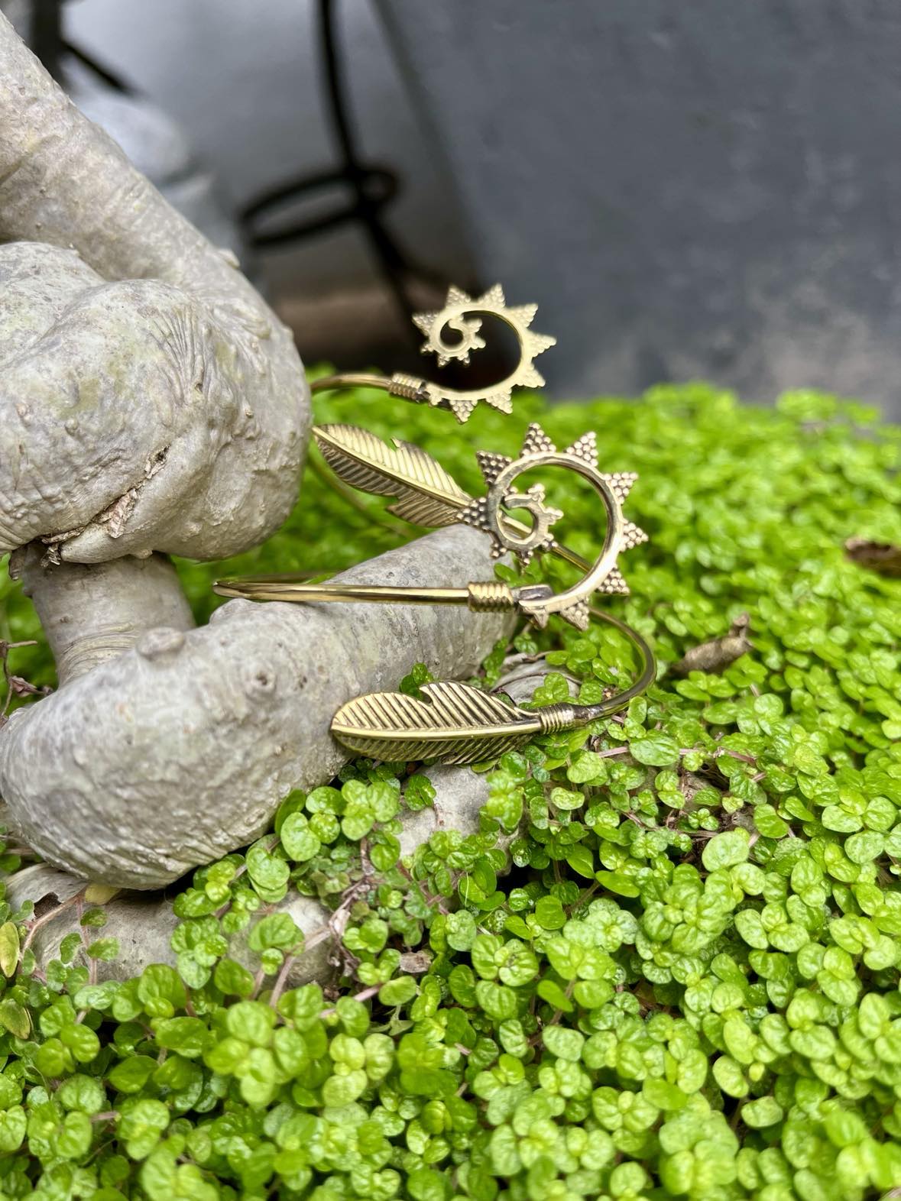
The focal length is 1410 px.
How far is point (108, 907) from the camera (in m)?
0.221
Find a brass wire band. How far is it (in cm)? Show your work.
Position in the image: (451, 594)
Endpoints: (220, 581), (653, 681)
Span in the image = √((653 - 220)² + (681 - 581)²) = 444 px
True span ≈ 7.0 cm
Distance = focal length · true span / span in the image = 1410 · 7.0 / 444 = 22.2 cm
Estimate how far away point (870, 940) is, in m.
0.208
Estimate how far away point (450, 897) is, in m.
0.215
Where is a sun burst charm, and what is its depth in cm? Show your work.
Position in the image: (548, 516)
Endpoints: (483, 451), (610, 594)
Span in the image = √((610 - 483)² + (594 - 451)²) = 191 px
True span ≈ 3.0 cm
Distance = focal length · true span / span in the image = 1410 · 3.0 / 191 = 22.1 cm
